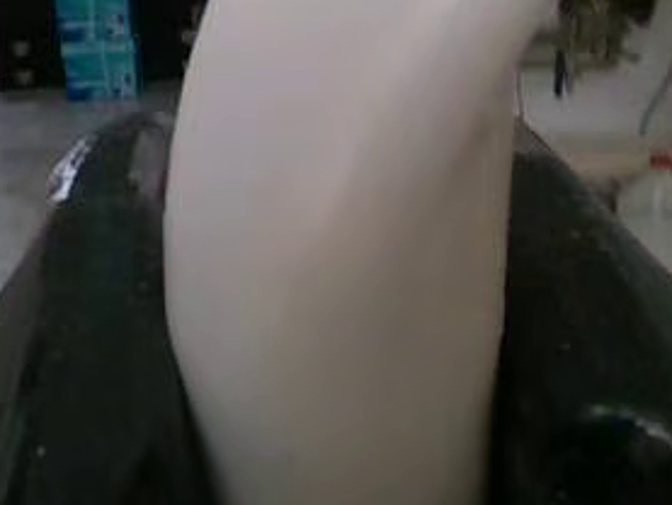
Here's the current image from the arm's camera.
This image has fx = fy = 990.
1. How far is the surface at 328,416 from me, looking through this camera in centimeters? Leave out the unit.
6.1
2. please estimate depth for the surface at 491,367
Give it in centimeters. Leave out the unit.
6.6
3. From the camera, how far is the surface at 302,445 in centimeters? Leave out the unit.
6.2
